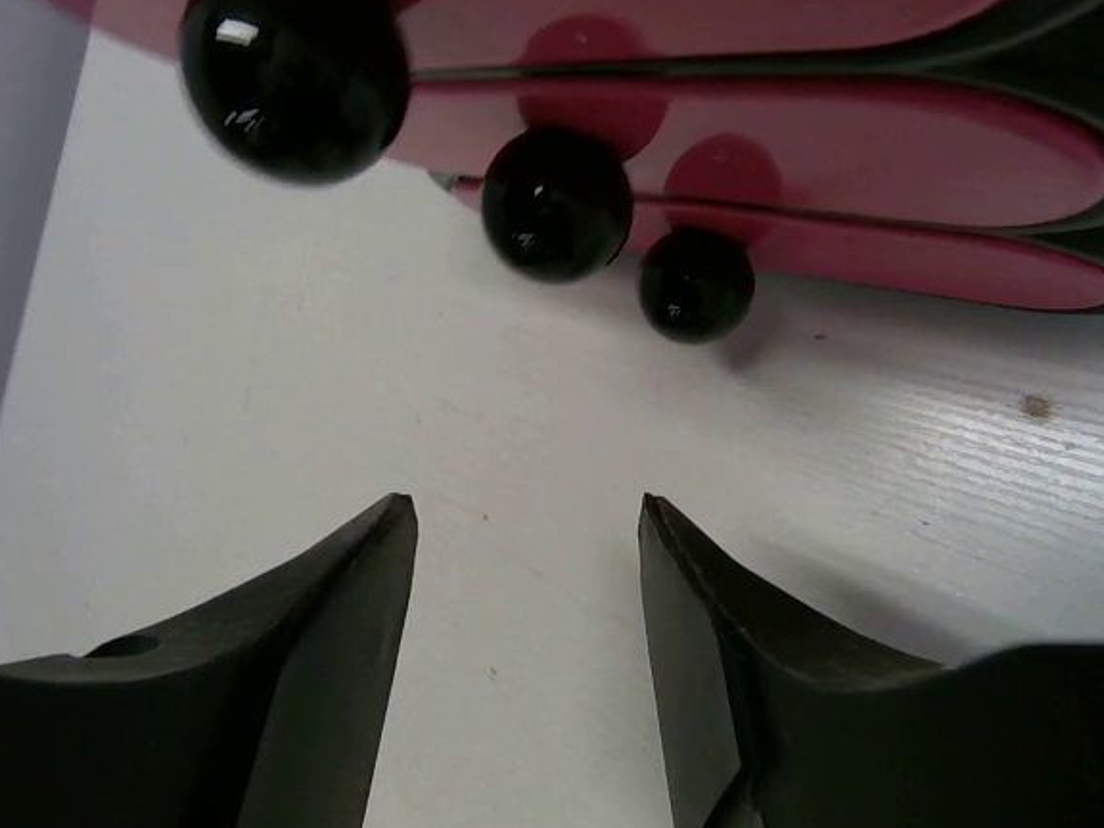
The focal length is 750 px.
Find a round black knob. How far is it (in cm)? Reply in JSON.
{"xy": [296, 64], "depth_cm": 9.4}
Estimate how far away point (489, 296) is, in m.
0.289
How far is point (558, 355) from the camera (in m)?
0.265
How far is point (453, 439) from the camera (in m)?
0.294
